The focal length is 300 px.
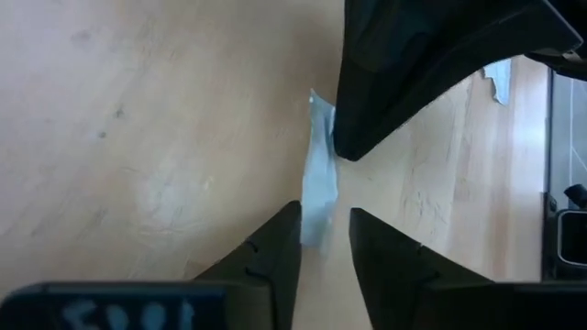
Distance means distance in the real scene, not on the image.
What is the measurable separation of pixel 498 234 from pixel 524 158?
0.271 feet

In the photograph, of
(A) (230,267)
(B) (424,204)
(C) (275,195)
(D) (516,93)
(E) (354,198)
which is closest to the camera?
(A) (230,267)

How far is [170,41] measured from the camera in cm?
8.9

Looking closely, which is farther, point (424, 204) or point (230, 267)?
point (424, 204)

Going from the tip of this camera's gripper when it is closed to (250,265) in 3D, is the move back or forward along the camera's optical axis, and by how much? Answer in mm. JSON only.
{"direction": "back", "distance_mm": 45}

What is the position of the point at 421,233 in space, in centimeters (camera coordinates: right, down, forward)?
(6.4, 3.4, 15.2)

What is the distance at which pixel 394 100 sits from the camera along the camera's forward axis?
0.107 m

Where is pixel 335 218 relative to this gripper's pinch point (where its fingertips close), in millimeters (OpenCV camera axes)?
(6, 1, 10)

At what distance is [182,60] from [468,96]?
0.598 feet

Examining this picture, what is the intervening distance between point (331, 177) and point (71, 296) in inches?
3.76

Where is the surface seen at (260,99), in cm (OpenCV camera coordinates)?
(-1.2, -2.4, 10.6)

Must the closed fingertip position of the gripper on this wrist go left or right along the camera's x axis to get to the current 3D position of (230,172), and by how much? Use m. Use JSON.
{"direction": "left", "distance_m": 0.031}

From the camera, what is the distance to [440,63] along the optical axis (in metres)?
0.096

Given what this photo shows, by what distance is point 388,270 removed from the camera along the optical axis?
75 mm

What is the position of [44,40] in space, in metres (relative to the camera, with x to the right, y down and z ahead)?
(-0.062, -0.031, 0.072)

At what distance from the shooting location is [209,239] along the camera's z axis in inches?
3.56

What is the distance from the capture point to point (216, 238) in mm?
92

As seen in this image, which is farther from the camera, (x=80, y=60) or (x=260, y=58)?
(x=260, y=58)

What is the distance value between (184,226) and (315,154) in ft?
0.181

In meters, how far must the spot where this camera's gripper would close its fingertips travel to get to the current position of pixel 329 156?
0.027

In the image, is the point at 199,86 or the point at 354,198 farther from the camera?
the point at 354,198

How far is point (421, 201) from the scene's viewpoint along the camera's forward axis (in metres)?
0.154

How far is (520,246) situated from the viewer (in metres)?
0.219

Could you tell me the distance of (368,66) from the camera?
10.2 centimetres

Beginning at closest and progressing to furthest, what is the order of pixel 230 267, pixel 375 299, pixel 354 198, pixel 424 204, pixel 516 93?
1. pixel 230 267
2. pixel 375 299
3. pixel 354 198
4. pixel 424 204
5. pixel 516 93

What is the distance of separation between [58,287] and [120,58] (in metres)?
0.067
